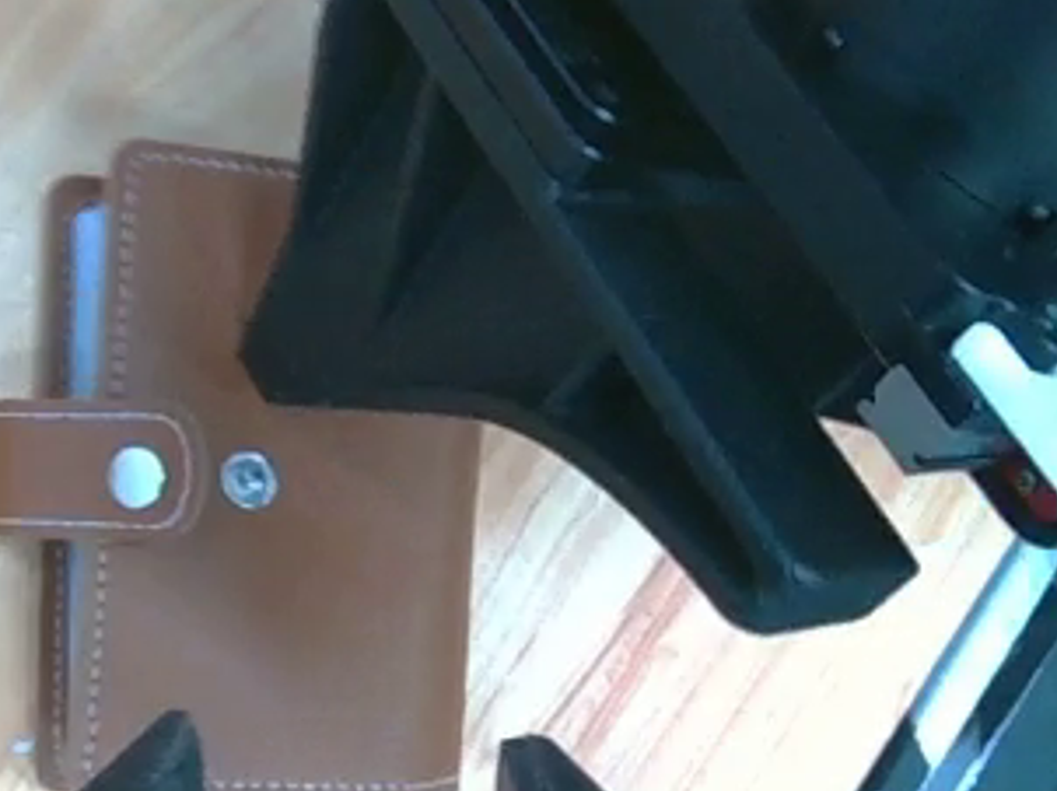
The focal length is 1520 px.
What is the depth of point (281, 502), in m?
0.24
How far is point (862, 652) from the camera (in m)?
0.32
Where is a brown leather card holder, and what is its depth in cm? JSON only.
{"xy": [250, 530], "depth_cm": 24.0}
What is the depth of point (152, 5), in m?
0.26
